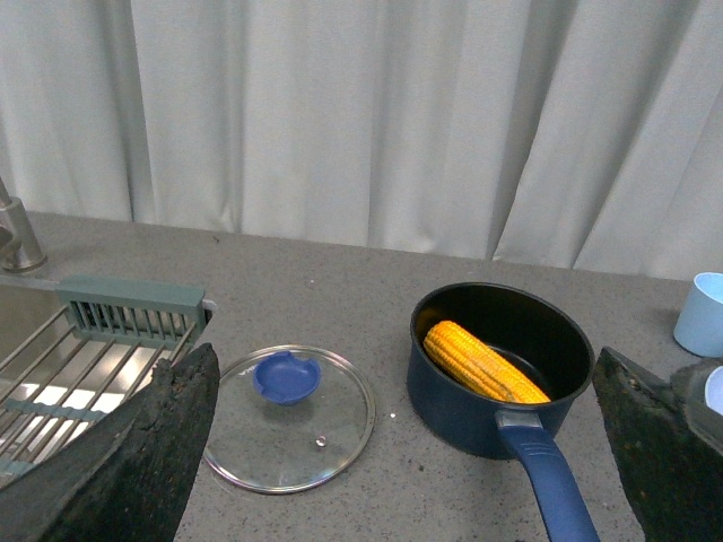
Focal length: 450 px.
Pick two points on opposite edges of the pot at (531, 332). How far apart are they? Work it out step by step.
Real size ≈ 13.2 cm
Edges: (418, 414), (567, 411)
Apparent size = √((567 − 418)² + (414 − 411)²) = 149 px
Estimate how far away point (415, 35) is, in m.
0.559
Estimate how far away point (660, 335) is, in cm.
57.6
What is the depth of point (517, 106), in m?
0.587
